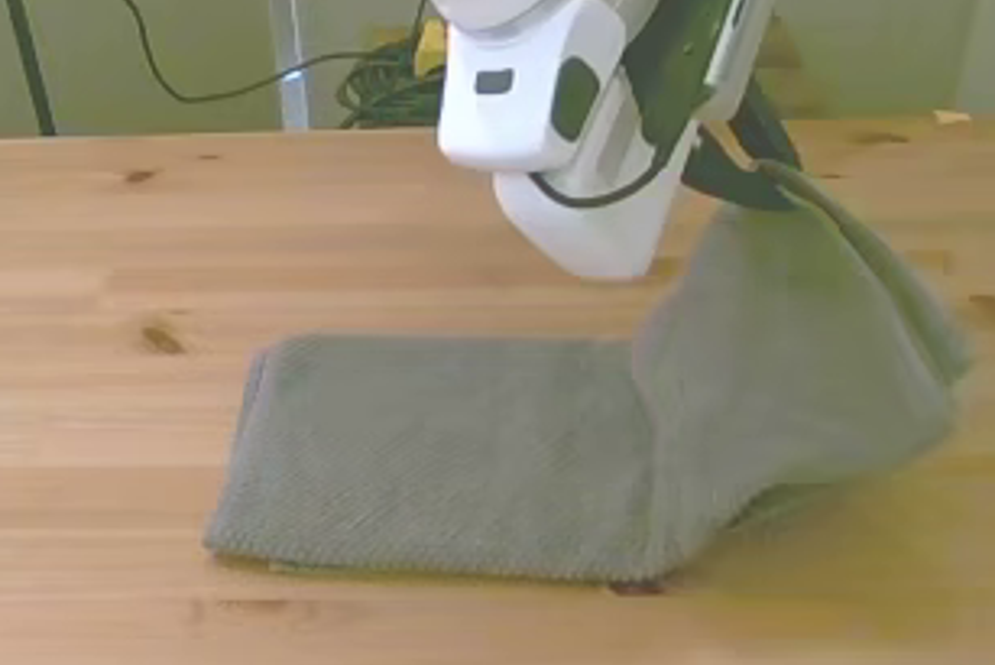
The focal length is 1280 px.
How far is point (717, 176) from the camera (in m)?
0.62
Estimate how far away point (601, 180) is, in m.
0.55
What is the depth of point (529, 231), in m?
0.56
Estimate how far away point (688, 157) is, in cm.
59.4
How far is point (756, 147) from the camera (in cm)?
63.5
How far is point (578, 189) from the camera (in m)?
0.53
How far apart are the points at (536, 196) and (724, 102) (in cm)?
13.1
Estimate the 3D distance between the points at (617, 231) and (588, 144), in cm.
4.8
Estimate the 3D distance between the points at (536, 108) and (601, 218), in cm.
6.4
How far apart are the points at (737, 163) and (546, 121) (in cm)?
15.4
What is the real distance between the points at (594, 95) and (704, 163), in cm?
10.9
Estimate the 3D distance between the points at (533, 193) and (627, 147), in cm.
5.2
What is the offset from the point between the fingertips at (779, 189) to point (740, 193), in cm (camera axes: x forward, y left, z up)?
-1.9, 2.5, -0.2
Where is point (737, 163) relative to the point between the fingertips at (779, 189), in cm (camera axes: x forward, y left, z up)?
-4.3, 3.2, 1.1
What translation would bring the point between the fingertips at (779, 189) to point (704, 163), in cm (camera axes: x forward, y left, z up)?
-5.6, 5.1, 1.1
